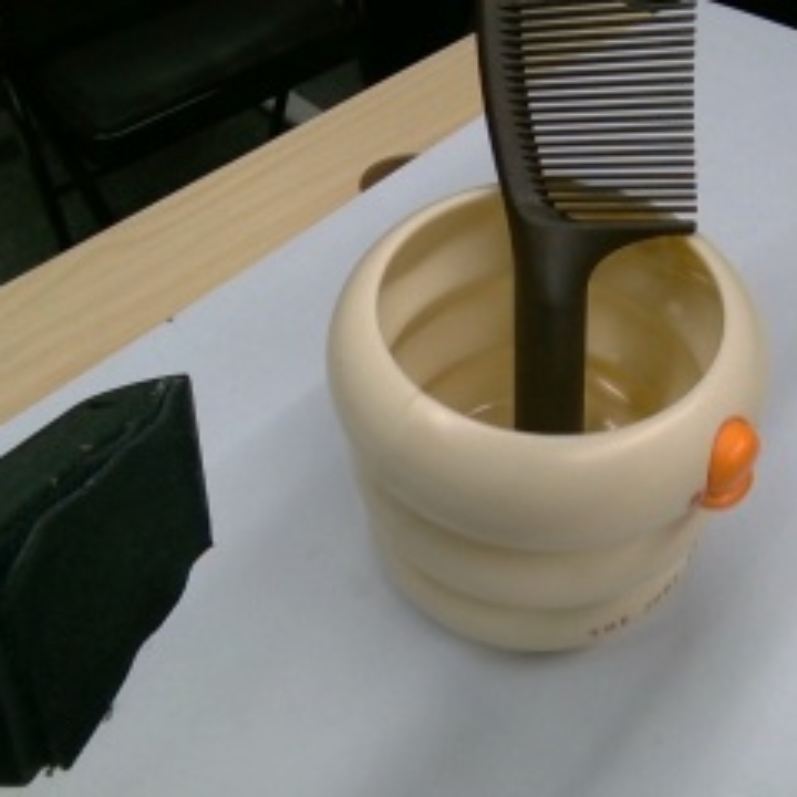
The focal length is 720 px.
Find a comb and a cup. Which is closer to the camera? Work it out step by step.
Comb: pixel (586, 58), depth ≈ 16.8 cm
Cup: pixel (536, 526), depth ≈ 14.6 cm
Depths: 14.6 < 16.8
Closer: cup
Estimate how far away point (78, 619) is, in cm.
6.8
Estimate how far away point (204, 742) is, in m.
0.192
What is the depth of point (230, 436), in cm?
25.6
